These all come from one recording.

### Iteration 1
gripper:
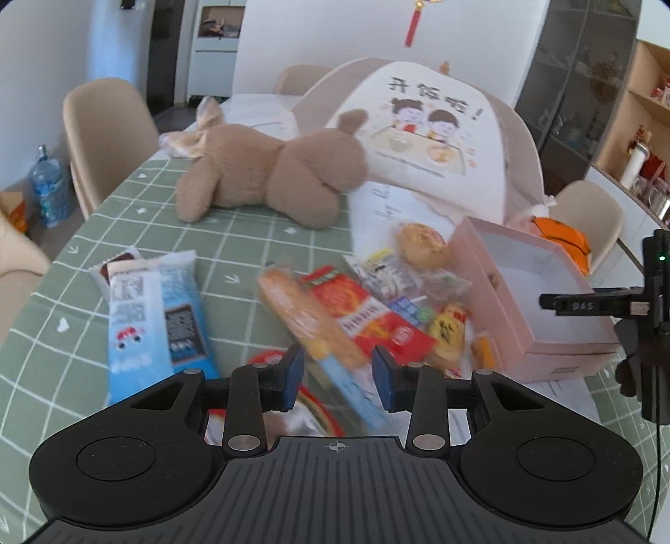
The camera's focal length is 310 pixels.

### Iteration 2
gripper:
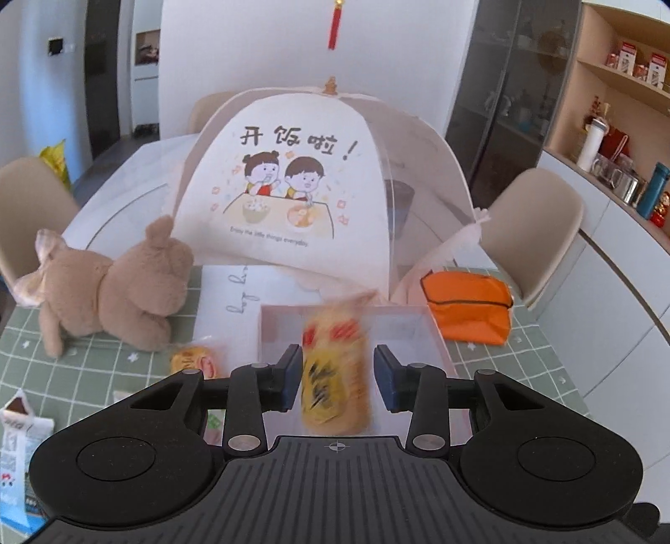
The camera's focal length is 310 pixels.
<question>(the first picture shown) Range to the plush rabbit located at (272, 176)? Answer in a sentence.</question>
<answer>The camera is 34.4cm from the plush rabbit located at (272, 176).</answer>
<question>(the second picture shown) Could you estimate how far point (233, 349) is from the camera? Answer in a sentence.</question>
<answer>It's 35.4cm away.</answer>

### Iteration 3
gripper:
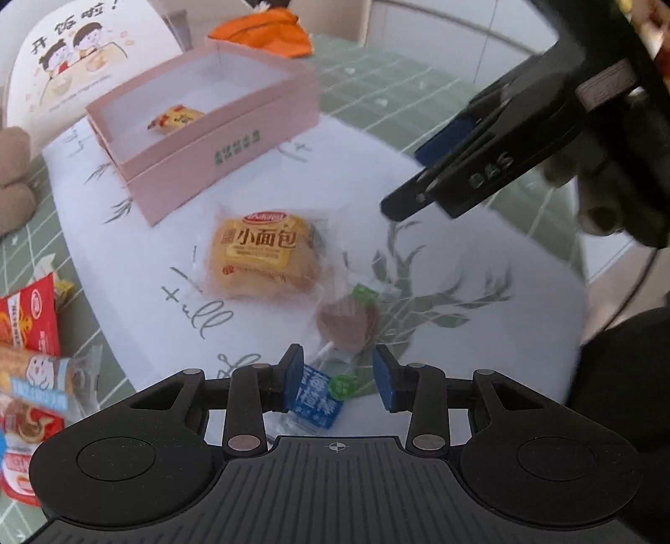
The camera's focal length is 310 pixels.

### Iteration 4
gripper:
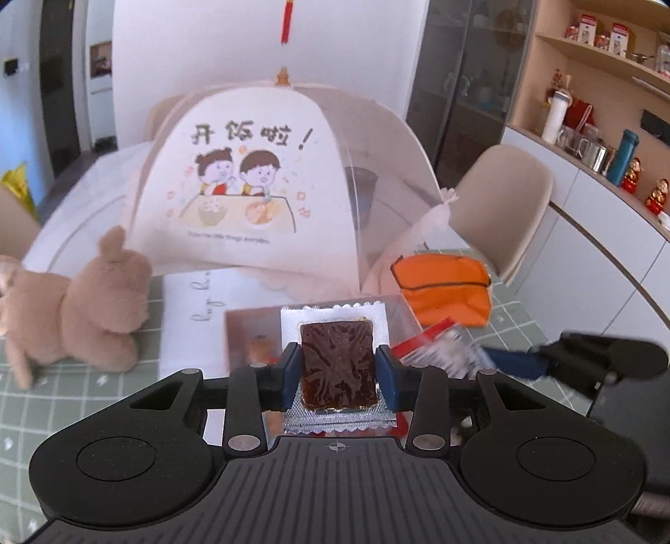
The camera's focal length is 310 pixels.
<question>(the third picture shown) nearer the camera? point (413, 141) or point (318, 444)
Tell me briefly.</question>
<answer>Should be point (318, 444).</answer>
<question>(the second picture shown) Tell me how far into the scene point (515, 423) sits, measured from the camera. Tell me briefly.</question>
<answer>Maybe 6.1cm.</answer>
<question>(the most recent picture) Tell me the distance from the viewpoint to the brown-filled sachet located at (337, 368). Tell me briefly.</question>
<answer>13.6cm or so.</answer>
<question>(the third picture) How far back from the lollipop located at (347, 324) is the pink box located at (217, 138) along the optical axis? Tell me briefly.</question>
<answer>4.0cm more distance.</answer>
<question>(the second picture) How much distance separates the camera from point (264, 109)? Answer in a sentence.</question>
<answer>I'd say 44.3cm.</answer>
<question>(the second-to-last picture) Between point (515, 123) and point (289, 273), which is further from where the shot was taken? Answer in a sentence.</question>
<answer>It would be point (289, 273).</answer>
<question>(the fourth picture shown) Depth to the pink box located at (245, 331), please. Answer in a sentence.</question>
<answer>That's 31.3cm.</answer>
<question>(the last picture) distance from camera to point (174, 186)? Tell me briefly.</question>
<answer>39.2cm.</answer>
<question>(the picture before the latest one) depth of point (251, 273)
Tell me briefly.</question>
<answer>18.5cm, roughly.</answer>
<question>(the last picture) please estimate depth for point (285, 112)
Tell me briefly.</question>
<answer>Close to 41.0cm.</answer>
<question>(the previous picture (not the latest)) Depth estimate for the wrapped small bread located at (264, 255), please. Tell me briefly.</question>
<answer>Maybe 17.5cm.</answer>
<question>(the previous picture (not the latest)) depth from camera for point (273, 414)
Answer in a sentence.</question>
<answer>That's 16.5cm.</answer>
